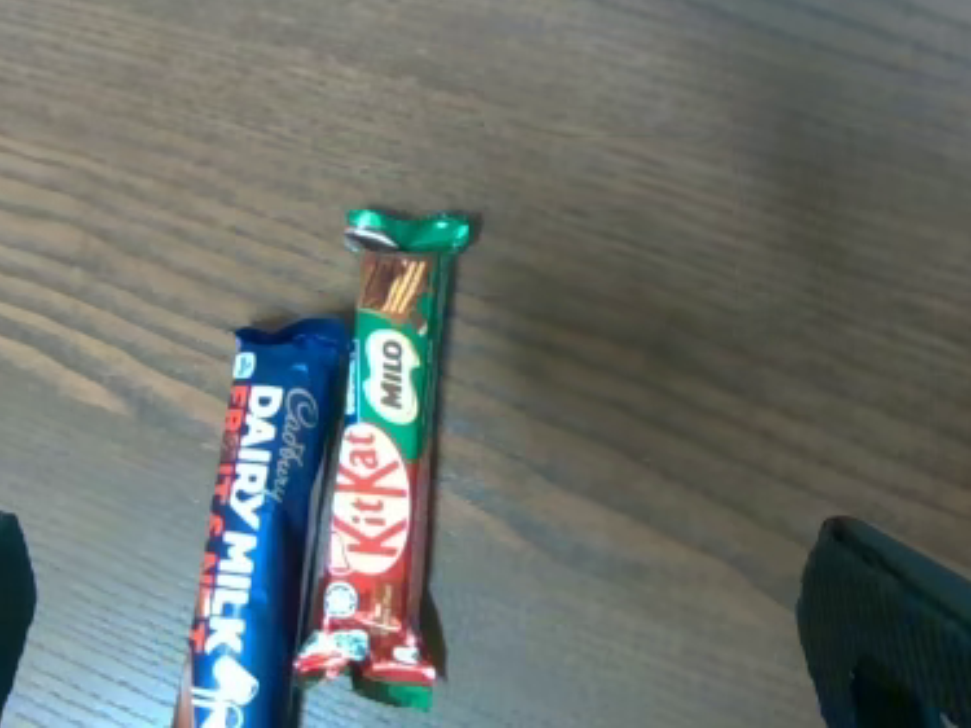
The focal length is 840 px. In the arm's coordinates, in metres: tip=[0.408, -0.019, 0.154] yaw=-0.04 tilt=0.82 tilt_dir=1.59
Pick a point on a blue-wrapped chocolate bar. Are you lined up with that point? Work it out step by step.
Blue-wrapped chocolate bar: pixel (288, 361)
Going straight down, the gripper lands at: (435, 573)
Error right in the picture: about -0.043 m
Error up in the picture: about 0.058 m
Picture right, in the arm's axes = (cos(yaw), sin(yaw)) = (cos(-0.04), sin(-0.04)) = (0.999, -0.040)
Picture up, in the arm's axes = (-sin(yaw), cos(yaw)) = (0.040, 0.999)
Move = error right * picture right + error up * picture up = -0.043 * (0.999, -0.040) + 0.058 * (0.040, 0.999) = (-0.041, 0.060) m
New position = tip + move = (0.408, -0.019) + (-0.041, 0.060) = (0.367, 0.041) m
Length of the move = sqrt((-0.041)^2 + 0.060^2) = 0.073 m
Lined up (within 0.02 m)? 0.073 >= 0.02, so no
